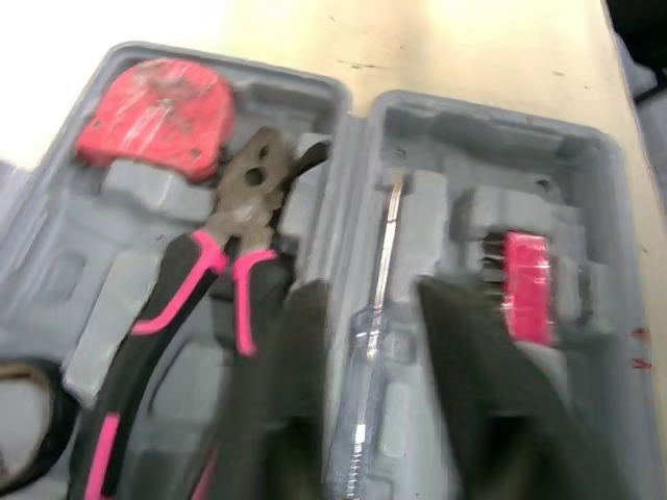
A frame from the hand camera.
Between the tape measure at pixel x=157, y=104 and the spot at pixel x=149, y=284, which is further from where the shot was taken?
Answer: the tape measure at pixel x=157, y=104
How far apart, point to point, are the spot at pixel x=579, y=39 and the tape measure at pixel x=157, y=104?
Answer: 23.7 centimetres
What's the depth to the spot at pixel x=28, y=433?
Answer: 13.7 centimetres
Can you tell if the spot at pixel x=455, y=319 is closer to the camera than the spot at pixel x=148, y=414? Write 1 for yes and 0 for no.
Answer: 1
I want to know how far the spot at pixel x=51, y=383 is from the camera.
Answer: 14.0 centimetres
For this photo, is the spot at pixel x=579, y=39 or the spot at pixel x=343, y=291 closer to the camera?
Answer: the spot at pixel x=343, y=291
Can you measure the spot at pixel x=343, y=291 to the spot at pixel x=28, y=433?
Answer: 11.9 centimetres
Next, the distance between the spot at pixel x=149, y=284 and the spot at pixel x=51, y=383.
Answer: 4.6 centimetres
